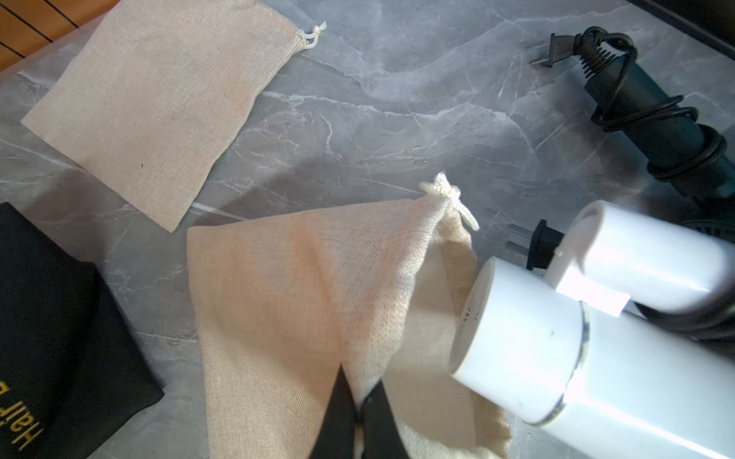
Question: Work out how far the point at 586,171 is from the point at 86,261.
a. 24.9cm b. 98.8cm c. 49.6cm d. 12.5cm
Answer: c

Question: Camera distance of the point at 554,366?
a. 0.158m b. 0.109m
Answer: b

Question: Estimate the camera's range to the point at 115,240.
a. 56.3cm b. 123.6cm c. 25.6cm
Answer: c

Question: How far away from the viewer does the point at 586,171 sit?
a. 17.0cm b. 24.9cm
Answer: b

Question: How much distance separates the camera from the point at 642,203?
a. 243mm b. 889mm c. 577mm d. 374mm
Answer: a

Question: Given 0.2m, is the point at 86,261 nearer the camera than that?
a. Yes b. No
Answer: b

